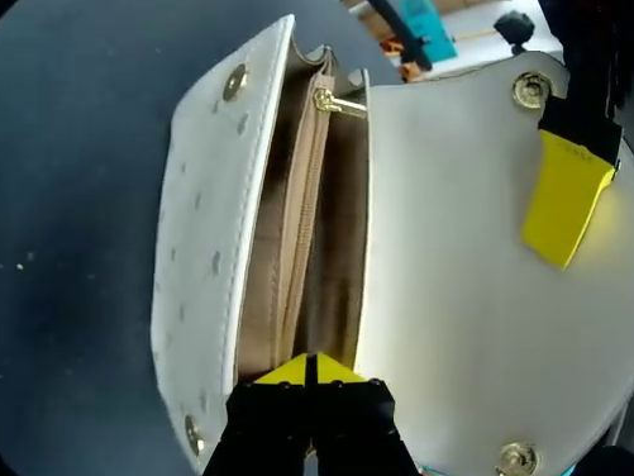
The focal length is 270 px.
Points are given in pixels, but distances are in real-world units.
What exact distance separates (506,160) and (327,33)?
419 millimetres

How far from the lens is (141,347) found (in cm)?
13.8

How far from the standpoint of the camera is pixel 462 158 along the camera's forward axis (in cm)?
10.1

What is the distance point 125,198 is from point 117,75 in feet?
0.33

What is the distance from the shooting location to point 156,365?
136 millimetres

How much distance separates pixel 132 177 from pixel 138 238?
42mm

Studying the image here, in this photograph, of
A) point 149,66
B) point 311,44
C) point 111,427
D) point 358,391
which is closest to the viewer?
point 358,391

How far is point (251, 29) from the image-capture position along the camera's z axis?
9.23 inches

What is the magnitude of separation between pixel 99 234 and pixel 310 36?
1.238ft

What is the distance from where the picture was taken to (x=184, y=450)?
0.453ft

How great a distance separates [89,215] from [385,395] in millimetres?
183

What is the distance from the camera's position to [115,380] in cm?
11.8

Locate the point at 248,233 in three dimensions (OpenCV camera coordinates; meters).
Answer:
(-0.021, -0.001, 0.082)

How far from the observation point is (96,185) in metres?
0.13

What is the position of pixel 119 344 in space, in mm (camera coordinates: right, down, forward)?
(-126, 66, 127)

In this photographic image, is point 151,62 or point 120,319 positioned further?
point 151,62

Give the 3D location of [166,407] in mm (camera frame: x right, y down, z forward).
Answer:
(-106, 117, 139)

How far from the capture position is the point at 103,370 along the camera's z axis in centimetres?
11.4

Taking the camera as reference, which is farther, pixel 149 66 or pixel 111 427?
pixel 149 66

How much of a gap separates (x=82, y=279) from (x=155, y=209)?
0.226 feet

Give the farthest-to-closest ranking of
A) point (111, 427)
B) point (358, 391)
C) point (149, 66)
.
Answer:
point (149, 66)
point (111, 427)
point (358, 391)

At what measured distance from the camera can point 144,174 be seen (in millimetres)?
154
